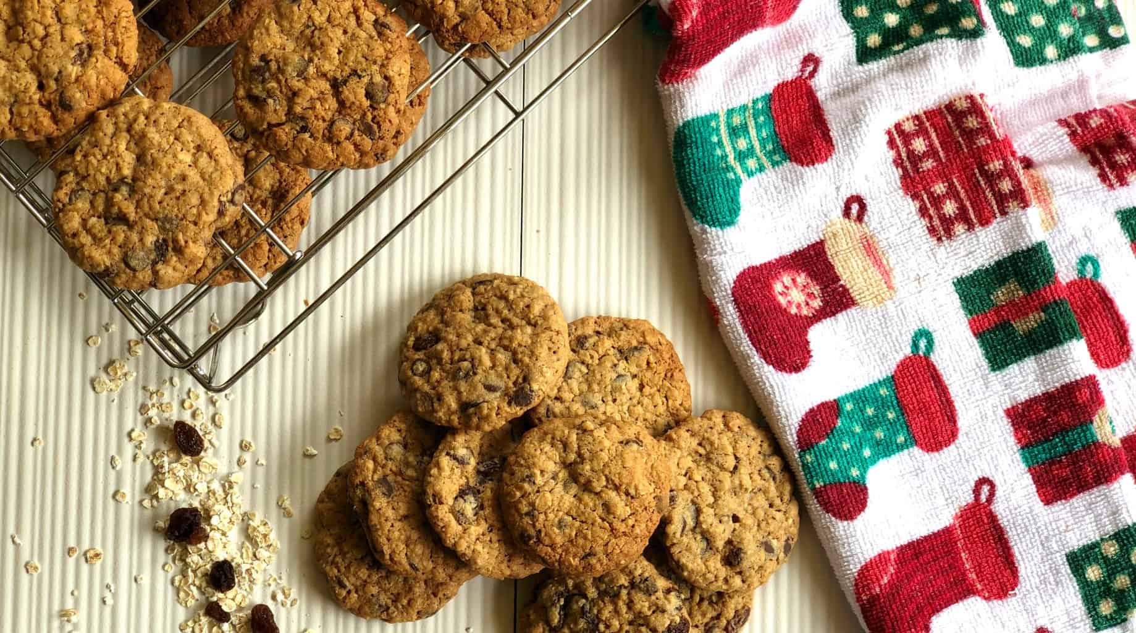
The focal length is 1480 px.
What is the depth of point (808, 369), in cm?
64.2
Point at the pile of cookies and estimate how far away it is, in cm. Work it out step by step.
Pixel: (553, 475)
Edge pixels: (359, 444), (795, 516)
Apparent span = √((795 − 359)² + (516 − 444)²) = 442 px
True span ≈ 18.3 cm
Depth = focal length × true span / apparent span = 1480 × 18.3 / 442 = 61.3 cm
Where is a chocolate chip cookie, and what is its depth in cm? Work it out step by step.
Pixel: (147, 195)
Edge pixels: (91, 272), (202, 115)
Apparent span = √((202 − 91)² + (272 − 115)²) = 192 px
True span ≈ 7.1 cm
Depth = focal length × true span / apparent span = 1480 × 7.1 / 192 = 54.7 cm
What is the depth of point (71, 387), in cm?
64.3
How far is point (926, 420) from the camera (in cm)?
64.4
